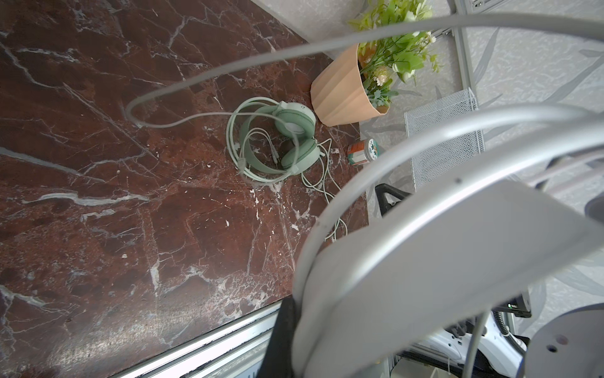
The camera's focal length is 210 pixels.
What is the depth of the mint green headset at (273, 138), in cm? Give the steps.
Actual size ≈ 21.0 cm
Endpoints: (227, 145), (314, 132)
Size in the image = sqrt((314 - 227)^2 + (145 - 132)^2) = 88 px
Distance = focal length * actual size / size in the image = 210 * 21.0 / 88 = 50.1 cm
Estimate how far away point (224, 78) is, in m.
0.47
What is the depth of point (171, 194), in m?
0.37
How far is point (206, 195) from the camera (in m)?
0.41
